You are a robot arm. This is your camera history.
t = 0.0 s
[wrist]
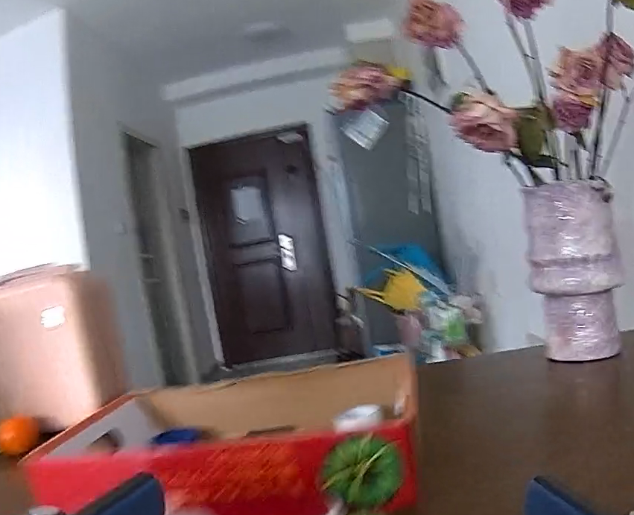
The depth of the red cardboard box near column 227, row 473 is thirty-seven centimetres.
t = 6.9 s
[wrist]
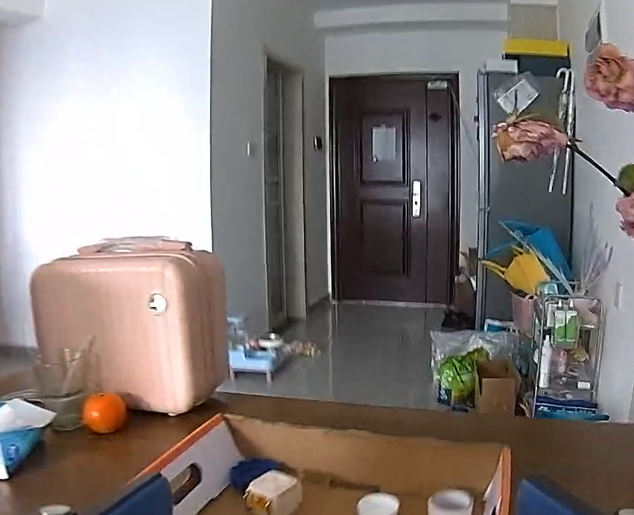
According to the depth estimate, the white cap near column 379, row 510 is forty-nine centimetres from the camera.
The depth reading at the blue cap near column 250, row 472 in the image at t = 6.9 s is fifty-seven centimetres.
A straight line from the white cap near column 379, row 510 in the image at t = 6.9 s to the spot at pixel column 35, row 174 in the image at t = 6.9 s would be three hundred fifty-two centimetres long.
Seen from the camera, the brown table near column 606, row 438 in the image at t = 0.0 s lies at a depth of forty centimetres.
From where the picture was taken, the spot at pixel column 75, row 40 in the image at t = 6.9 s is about three hundred thirteen centimetres away.
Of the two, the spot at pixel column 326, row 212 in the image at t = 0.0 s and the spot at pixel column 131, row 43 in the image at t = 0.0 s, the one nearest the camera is the spot at pixel column 131, row 43 in the image at t = 0.0 s.
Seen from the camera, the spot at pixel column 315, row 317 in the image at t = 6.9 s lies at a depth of four hundred fifty-six centimetres.
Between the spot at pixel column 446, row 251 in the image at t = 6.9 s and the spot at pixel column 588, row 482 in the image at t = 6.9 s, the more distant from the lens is the spot at pixel column 446, row 251 in the image at t = 6.9 s.
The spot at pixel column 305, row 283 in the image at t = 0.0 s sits four hundred ninety-seven centimetres from the camera.
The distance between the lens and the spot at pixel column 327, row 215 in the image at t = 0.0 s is four hundred ninety-three centimetres.
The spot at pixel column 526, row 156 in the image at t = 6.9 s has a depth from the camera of fifty-one centimetres.
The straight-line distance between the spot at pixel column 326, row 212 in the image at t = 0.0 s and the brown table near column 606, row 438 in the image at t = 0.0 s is four hundred fifty-seven centimetres.
